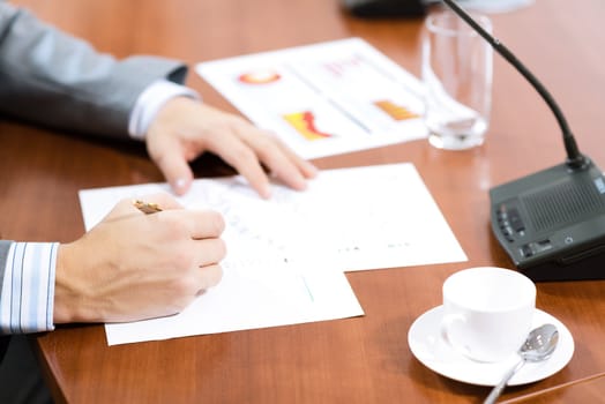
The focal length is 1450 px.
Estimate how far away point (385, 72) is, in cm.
172.2
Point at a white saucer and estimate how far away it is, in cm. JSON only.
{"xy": [483, 371], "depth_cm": 115.0}
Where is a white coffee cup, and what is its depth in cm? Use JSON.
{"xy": [487, 312], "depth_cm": 112.7}
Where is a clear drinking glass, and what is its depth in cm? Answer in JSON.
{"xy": [456, 81], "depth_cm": 155.0}
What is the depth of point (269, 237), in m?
1.37
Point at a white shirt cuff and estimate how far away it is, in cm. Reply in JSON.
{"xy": [154, 105], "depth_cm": 157.1}
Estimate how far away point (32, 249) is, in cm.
127.9
